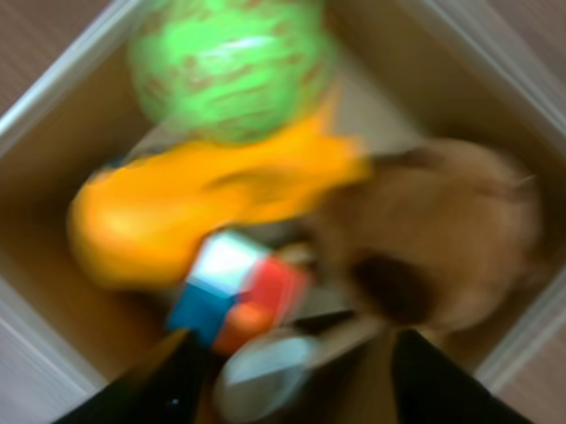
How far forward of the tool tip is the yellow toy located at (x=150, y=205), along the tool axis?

Roughly 8.0 cm.

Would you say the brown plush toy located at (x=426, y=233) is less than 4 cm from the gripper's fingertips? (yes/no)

no

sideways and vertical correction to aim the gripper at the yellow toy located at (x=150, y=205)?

6.1 cm to the left and 0.4 cm up, then it's aligned.

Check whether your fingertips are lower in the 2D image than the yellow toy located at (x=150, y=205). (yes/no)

Yes.

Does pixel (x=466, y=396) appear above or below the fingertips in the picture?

Pixel (x=466, y=396) appears below the fingertips in the picture.

